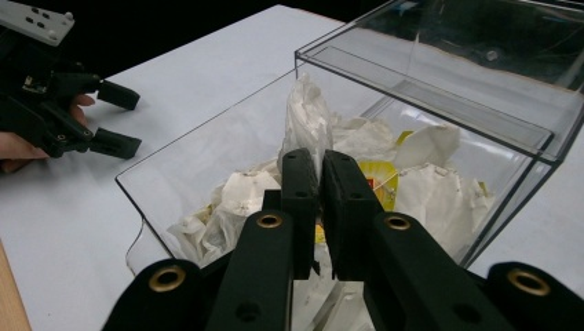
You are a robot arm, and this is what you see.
which of point column 383, row 73 and point column 287, row 36 does the camera see from farther away
Probably point column 287, row 36.

What distance separates point column 135, row 106 from point column 287, row 36?
~25.2 cm

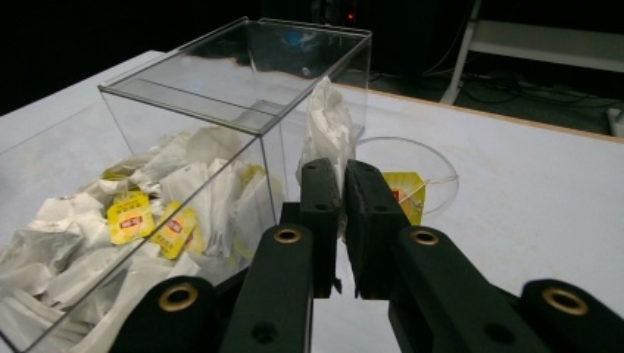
which of point column 374, row 277 and point column 483, row 259 does the camera see from farther away
Probably point column 483, row 259.

What distance separates point column 483, row 259 from point column 507, row 113?
~159.8 cm

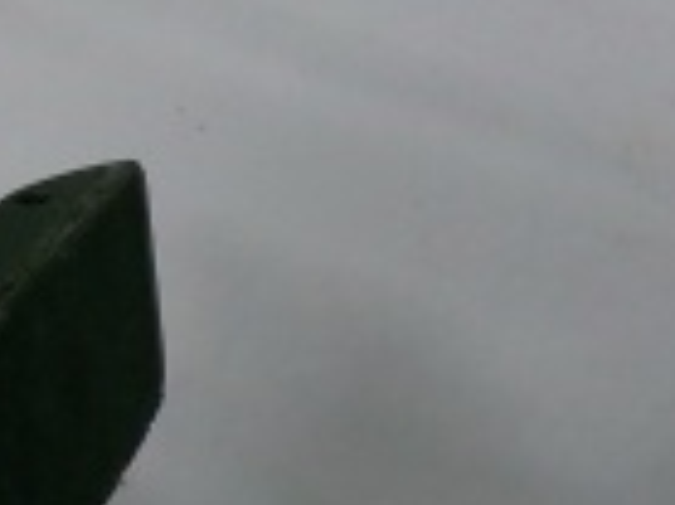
which of point column 556, row 395 and point column 269, row 89 does the camera see from farther away
Probably point column 269, row 89.

What distance separates point column 269, row 89 from point column 478, row 264?
~3.9 cm

